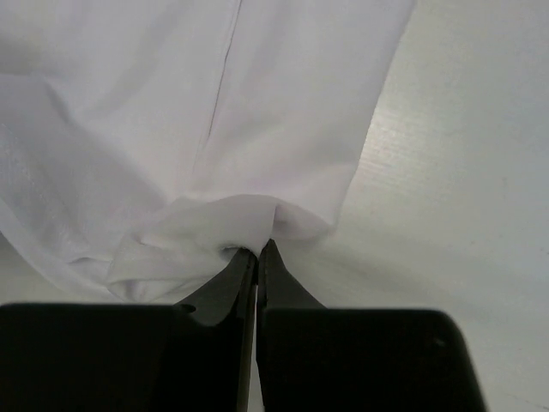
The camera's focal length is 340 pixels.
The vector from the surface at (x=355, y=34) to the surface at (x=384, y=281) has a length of 6 inches.
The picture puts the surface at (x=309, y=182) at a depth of 8 inches.
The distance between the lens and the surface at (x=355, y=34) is 8 inches.
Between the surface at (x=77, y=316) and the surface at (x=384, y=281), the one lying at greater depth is the surface at (x=384, y=281).
